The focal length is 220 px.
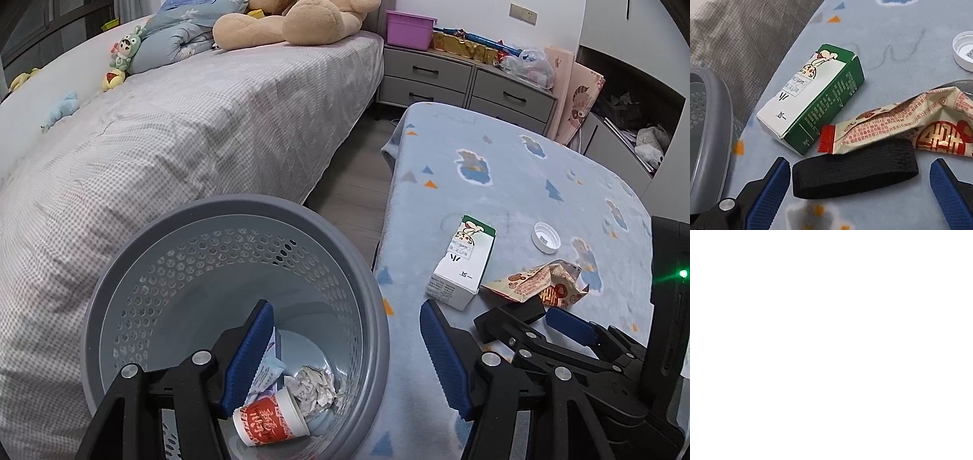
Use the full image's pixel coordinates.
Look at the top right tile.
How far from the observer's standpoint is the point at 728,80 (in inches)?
18.00

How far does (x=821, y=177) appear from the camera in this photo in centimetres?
12.0

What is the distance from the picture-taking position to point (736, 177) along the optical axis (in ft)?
0.547

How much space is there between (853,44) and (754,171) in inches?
5.60

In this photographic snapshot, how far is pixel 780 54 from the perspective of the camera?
1.895 ft

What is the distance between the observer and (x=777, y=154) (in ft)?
0.544

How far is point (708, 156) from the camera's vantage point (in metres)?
0.155

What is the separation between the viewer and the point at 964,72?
146 mm

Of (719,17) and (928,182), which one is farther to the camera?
(719,17)

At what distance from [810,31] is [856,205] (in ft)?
0.628

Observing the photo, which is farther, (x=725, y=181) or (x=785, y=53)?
(x=785, y=53)

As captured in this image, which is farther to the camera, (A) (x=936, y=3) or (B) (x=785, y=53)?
(B) (x=785, y=53)

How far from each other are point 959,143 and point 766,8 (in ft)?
1.767

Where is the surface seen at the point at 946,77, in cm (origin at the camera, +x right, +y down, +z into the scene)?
(8.6, -2.7, 15.0)

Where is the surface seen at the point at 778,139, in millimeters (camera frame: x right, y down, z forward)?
(-35, 16, 144)

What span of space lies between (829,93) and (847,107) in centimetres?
2.3

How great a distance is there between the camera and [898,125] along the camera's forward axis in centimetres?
11.3
